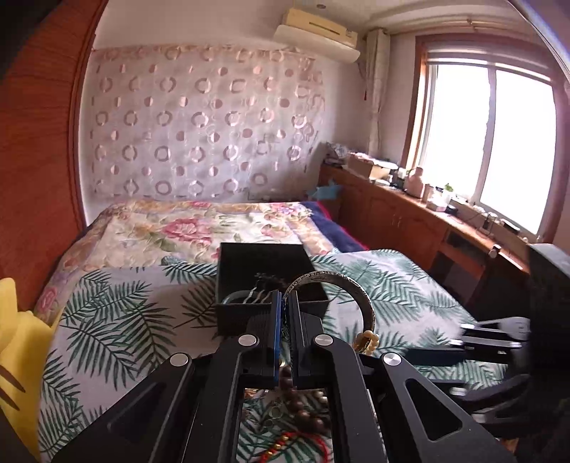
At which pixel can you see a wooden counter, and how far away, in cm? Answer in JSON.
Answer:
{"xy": [410, 214], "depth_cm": 131.1}

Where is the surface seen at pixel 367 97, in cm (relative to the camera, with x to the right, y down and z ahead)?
(85.1, -148.3, 177.4)

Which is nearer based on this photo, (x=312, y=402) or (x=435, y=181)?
(x=312, y=402)

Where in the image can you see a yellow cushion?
[21,356]

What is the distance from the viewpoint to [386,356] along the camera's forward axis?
0.212 ft

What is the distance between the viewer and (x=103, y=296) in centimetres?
23.8

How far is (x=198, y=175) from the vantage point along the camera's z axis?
184.7cm

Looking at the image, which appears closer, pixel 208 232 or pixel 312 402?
pixel 312 402

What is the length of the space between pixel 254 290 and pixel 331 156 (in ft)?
7.03

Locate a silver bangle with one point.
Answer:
(360, 296)

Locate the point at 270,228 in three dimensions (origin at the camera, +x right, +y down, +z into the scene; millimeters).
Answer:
(-75, -77, 1182)

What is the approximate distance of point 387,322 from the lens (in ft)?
0.95

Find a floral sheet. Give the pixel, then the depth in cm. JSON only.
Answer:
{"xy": [178, 232], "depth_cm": 100.6}

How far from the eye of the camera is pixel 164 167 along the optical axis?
1.68 m

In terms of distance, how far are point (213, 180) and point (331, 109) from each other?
140.4cm

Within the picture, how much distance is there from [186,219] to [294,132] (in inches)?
55.56

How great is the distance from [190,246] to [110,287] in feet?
2.14

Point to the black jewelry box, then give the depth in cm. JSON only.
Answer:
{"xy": [264, 260], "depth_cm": 33.3}

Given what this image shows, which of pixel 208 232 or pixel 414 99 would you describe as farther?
pixel 414 99

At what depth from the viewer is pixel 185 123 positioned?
1.57 meters

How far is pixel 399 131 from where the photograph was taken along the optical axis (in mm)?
1677

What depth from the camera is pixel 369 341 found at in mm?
127
